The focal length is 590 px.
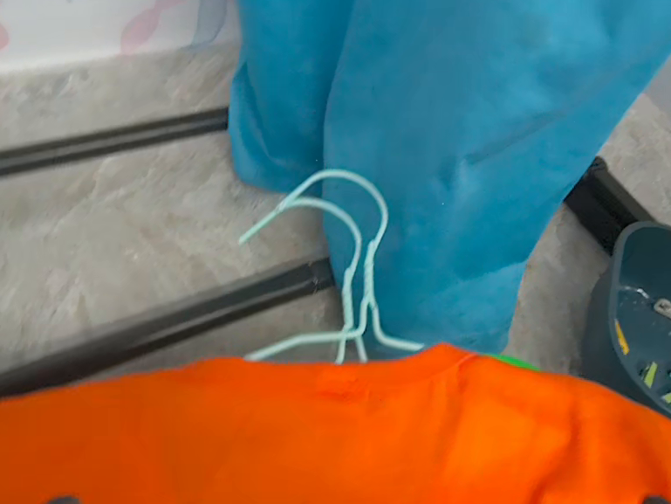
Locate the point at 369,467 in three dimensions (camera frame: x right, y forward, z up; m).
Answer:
(0.016, 0.271, -0.088)

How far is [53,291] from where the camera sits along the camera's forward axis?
0.396m

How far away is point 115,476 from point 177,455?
0.024 m

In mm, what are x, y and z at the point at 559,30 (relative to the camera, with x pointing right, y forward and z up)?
(103, 257, 96)

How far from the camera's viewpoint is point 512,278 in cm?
42.6

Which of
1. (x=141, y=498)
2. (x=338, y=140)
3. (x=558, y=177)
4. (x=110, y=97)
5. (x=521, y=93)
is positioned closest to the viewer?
(x=141, y=498)

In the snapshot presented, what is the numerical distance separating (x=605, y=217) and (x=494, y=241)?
0.672 feet

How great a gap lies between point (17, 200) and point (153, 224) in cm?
9.4

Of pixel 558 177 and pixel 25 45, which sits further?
pixel 25 45

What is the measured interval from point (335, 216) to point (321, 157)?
0.101 metres

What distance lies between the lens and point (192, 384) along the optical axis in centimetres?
26.3

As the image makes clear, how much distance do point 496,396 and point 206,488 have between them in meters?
0.141

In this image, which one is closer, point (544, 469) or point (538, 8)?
point (538, 8)

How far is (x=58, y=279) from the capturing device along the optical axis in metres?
0.402

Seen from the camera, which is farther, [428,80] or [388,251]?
[388,251]

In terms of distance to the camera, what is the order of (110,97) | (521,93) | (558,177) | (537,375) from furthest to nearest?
1. (110,97)
2. (558,177)
3. (537,375)
4. (521,93)

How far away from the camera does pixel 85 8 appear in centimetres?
51.2

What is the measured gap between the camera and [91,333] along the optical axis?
0.387 m

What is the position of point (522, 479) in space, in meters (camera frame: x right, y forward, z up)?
(0.088, 0.284, -0.099)

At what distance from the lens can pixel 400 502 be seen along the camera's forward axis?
269mm

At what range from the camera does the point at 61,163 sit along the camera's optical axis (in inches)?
16.82

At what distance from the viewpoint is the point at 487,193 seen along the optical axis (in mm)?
333
